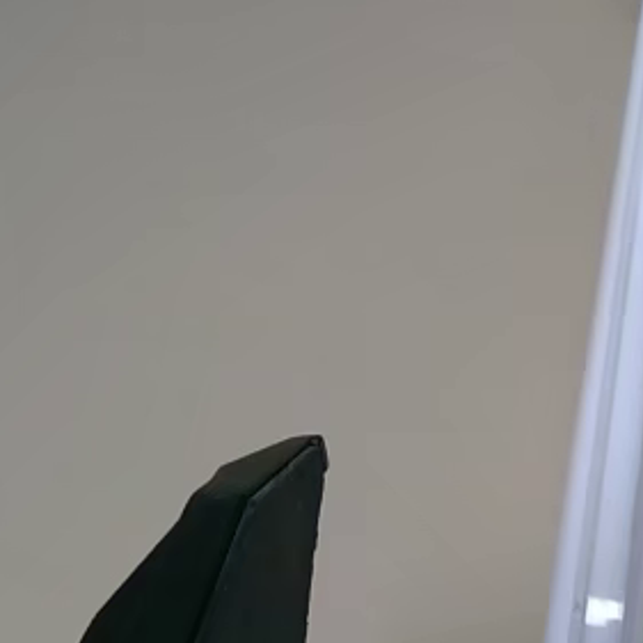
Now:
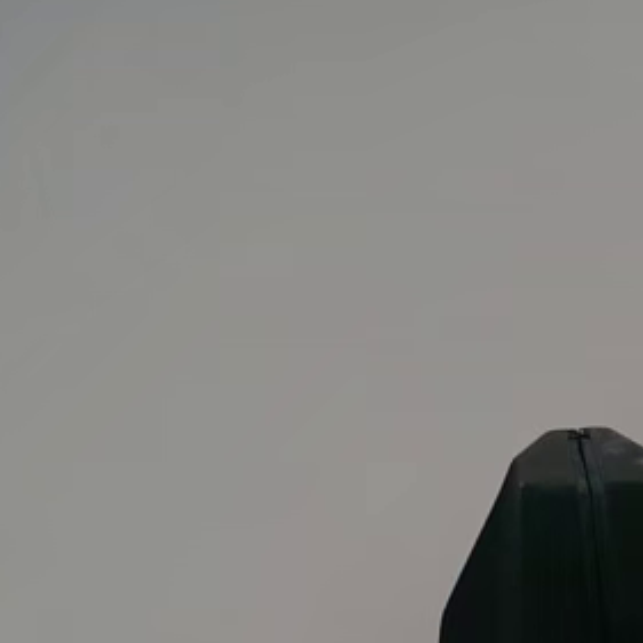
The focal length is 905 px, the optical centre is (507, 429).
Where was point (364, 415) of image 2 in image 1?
hidden
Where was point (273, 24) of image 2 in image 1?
[36, 268]
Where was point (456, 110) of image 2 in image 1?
[198, 343]
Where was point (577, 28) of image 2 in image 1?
[298, 263]
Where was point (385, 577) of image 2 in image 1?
out of view
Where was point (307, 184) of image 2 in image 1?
[69, 419]
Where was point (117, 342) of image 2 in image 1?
out of view
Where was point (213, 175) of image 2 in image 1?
out of view
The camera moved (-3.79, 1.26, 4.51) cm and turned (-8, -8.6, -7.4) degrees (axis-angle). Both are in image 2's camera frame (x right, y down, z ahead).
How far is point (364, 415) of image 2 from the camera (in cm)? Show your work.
Same point in image 1: hidden, so can't triangulate
Depth by eye ≈ 23.4 cm
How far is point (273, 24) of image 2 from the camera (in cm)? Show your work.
Same point in image 1: (36, 268)
Lens distortion: small
Corrected for the turn = (36, 268) rotated by (8, 8.6, 7.4) degrees = (214, 98)
Shift in y = 98 - 24 = 74 px
Pixels from centre = 98 - 429 = -331 px
Depth = (focal length × move down - pixels from centre × move ahead) / shift = (905 × 1.26 - (-331) × 4.51) / 74 = (1140.3 - (-1492.81)) / 74 = 2633.11 / 74 = 35.6 cm
